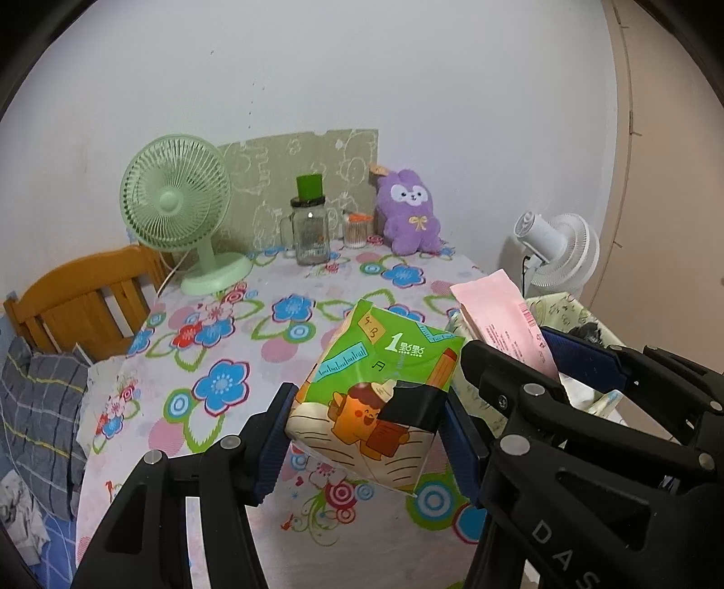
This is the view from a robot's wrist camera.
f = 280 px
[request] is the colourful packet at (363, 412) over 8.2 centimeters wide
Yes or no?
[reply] no
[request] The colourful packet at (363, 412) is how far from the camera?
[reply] The camera is 10.0 centimeters from the colourful packet at (363, 412).
